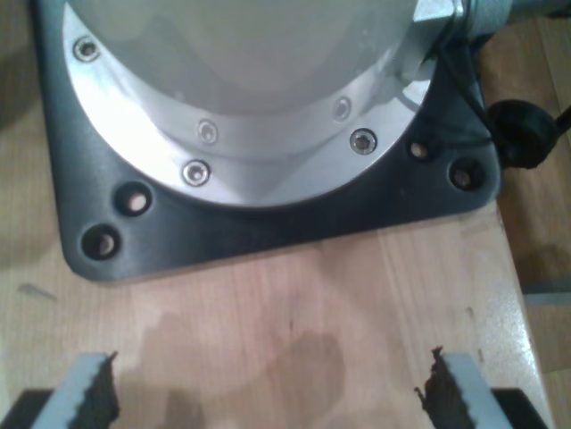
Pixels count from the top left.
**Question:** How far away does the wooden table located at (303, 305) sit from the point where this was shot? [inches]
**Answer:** 7.1

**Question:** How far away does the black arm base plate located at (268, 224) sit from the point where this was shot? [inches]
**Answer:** 7.1

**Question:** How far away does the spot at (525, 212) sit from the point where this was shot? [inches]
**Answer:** 36.4

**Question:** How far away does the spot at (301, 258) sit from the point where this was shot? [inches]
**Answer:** 7.2

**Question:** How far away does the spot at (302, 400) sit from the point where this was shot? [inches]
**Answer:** 7.0

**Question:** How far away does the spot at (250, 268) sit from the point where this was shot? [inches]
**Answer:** 7.2

